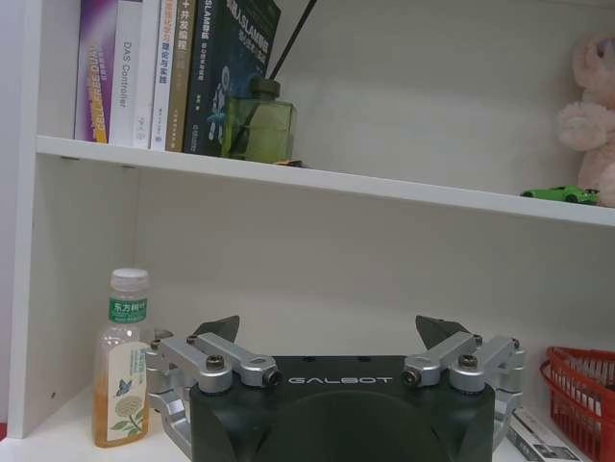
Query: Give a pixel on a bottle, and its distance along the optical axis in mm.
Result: 121,357, 428 mm
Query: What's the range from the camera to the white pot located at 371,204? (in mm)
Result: Not in the image
